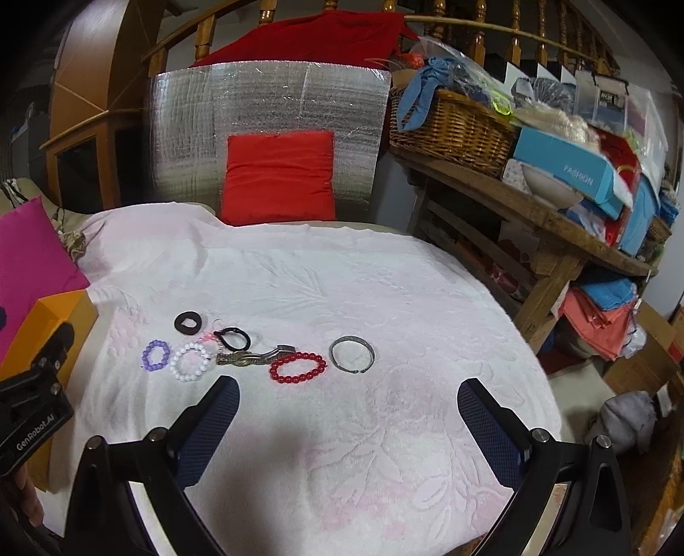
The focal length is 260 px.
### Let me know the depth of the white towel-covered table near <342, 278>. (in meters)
0.520 m

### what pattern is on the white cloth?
embossed leaves and flowers

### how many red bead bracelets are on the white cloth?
one

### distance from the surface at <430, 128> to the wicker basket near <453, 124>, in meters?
0.071 m

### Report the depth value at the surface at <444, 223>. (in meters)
1.063 m

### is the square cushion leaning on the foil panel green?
no, it's red

